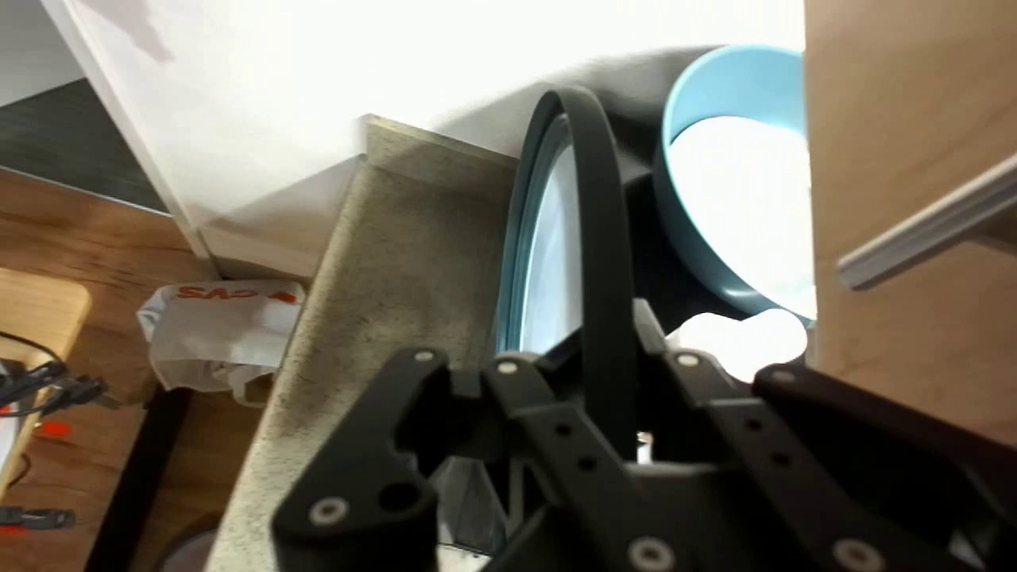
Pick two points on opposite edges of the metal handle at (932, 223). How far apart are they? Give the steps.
Real size ≈ 1.1 cm
Opposite edges: (924, 209), (947, 248)
Size in pixels = √((947 - 924)² + (248 - 209)²) = 45 px
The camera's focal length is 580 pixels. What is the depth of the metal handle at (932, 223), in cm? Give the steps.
Depth = focal length × real size / size in pixels = 580 × 1.1 / 45 = 14.2 cm
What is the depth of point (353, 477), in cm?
9.0
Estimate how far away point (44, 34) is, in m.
1.61
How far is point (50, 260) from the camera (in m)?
1.55
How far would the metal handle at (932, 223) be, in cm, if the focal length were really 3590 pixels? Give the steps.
Depth = focal length × real size / size in pixels = 3590 × 1.1 / 45 = 87.8 cm
